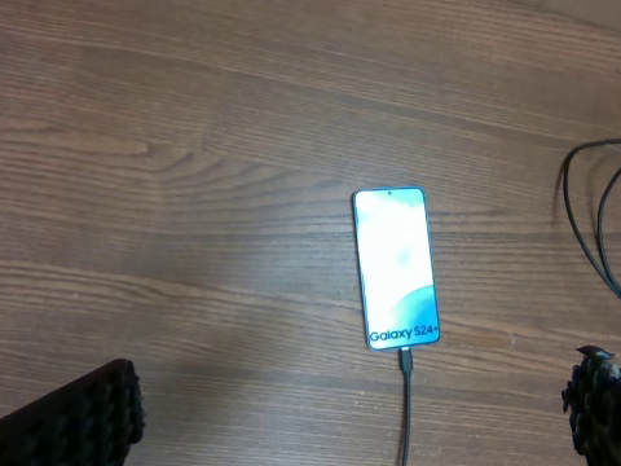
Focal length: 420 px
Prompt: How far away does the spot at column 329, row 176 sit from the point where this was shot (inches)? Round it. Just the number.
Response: 17

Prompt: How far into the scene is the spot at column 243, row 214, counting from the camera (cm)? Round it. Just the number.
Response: 41

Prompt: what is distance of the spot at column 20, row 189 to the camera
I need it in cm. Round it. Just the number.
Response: 38

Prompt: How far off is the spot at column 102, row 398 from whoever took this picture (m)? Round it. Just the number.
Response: 0.09

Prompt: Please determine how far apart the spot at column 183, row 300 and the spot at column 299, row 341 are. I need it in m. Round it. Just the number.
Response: 0.11

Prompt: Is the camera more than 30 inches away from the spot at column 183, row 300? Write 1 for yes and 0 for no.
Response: 0

